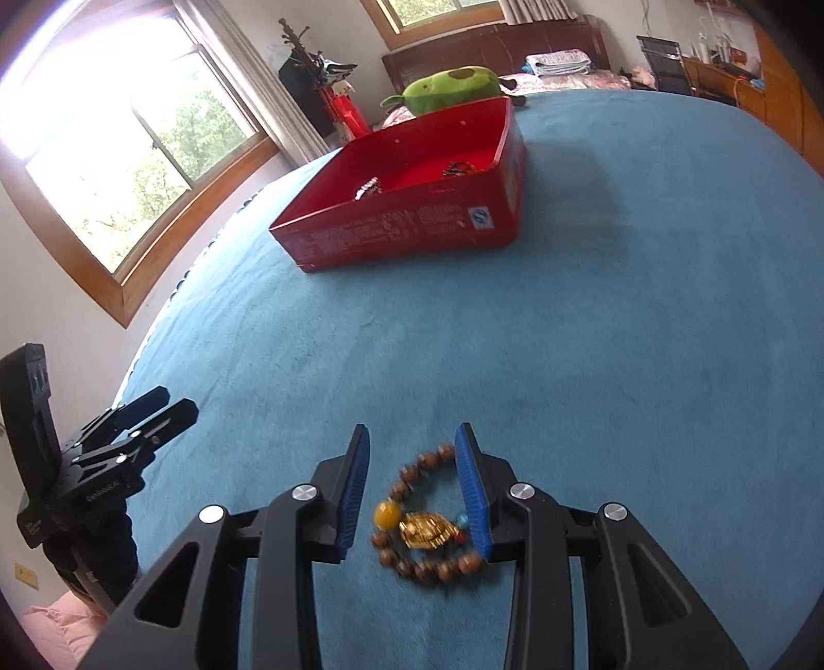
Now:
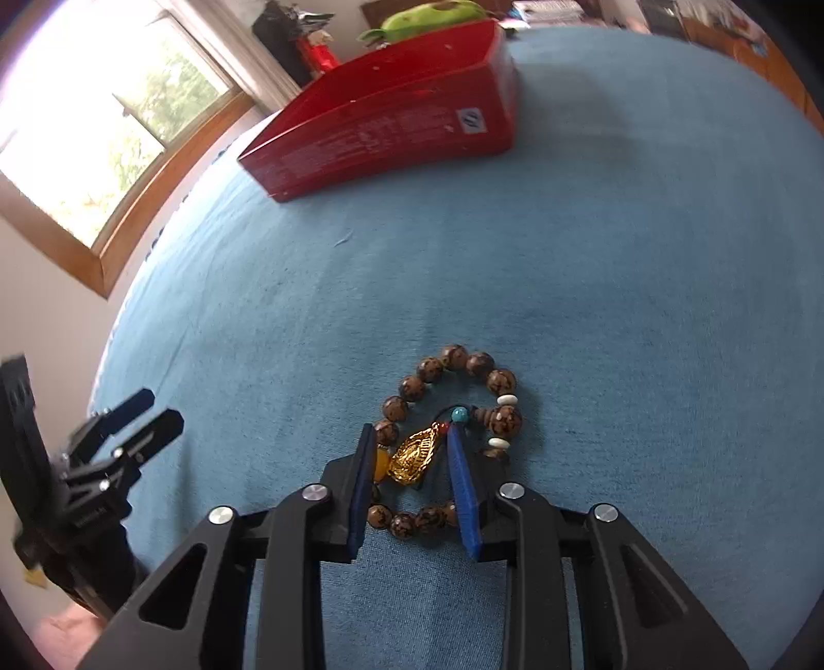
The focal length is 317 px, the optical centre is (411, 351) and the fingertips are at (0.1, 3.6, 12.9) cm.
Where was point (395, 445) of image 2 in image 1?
[408, 505]
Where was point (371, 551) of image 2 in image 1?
[380, 583]
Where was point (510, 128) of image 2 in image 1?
[515, 223]
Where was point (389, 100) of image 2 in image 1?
[409, 196]
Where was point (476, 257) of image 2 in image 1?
[478, 350]
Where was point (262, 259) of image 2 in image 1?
[291, 328]
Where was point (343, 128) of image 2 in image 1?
[368, 216]
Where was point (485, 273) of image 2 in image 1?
[484, 365]
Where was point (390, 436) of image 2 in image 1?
[402, 495]
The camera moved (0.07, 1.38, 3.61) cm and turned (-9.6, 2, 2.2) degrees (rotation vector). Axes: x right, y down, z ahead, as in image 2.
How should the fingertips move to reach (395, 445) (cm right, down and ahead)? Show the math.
Match in image 1: (408, 505)
Lens distortion: small
Without the rotation = (408, 505) rotated by (9.6, -2, -2.2) degrees = (402, 444)
Shift in x = 402 − 395 = 7 px, too small to triangulate
Depth ≈ 13.0 cm
Right of the camera ≈ -0.7 cm
Down from the camera ≈ 4.0 cm
Offset = (right, down, depth) − fingertips = (-0.7, 4.0, 13.0) − (0.1, 3.6, 12.9) = (-0.8, 0.4, 0.1) cm
Between the fingers? yes
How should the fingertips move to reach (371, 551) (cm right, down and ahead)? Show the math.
Match in image 1: (380, 583)
Lens distortion: too large to triangulate
Depth ≈ 11.7 cm
Right of the camera ≈ -1.7 cm
Down from the camera ≈ 8.7 cm
Offset = (right, down, depth) − fingertips = (-1.7, 8.7, 11.7) − (0.1, 3.6, 12.9) = (-1.8, 5.1, -1.2) cm
Between the fingers? no
